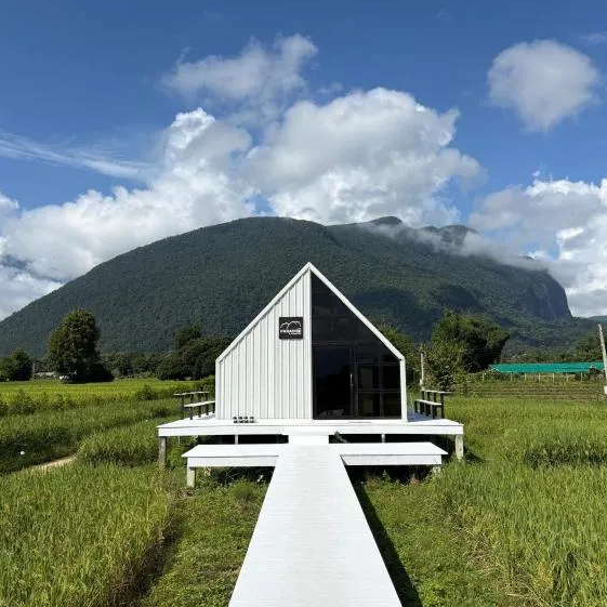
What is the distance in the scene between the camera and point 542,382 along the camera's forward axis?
5261cm

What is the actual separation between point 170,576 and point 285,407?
8.40 metres

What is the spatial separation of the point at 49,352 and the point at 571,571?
6624cm

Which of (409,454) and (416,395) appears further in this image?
(416,395)

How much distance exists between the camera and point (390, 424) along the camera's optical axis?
14.2 m

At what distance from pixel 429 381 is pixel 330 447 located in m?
28.4

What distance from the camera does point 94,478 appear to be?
10.2 meters

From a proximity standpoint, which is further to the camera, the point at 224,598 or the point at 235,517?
the point at 235,517

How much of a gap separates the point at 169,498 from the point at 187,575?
10.1 ft

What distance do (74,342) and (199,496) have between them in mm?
57180

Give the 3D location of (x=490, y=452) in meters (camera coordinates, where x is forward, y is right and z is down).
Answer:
(15.27, 5.25, 4.19)

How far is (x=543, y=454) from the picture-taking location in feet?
43.6

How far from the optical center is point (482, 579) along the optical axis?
21.3 feet

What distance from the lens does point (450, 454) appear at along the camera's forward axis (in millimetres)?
14632

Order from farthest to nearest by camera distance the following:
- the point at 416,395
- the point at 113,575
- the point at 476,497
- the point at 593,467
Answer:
the point at 416,395
the point at 593,467
the point at 476,497
the point at 113,575

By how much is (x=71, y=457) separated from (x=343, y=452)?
405 inches

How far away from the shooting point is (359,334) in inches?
593

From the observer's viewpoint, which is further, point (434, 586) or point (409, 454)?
point (409, 454)

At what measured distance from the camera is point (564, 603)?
16.7 feet

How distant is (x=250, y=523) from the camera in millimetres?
8880

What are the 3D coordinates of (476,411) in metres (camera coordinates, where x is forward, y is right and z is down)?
(22.72, 7.22, 4.52)

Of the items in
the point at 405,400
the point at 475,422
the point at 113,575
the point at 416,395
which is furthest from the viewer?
the point at 416,395

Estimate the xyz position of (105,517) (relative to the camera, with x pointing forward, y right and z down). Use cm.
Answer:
(764, -276, 299)
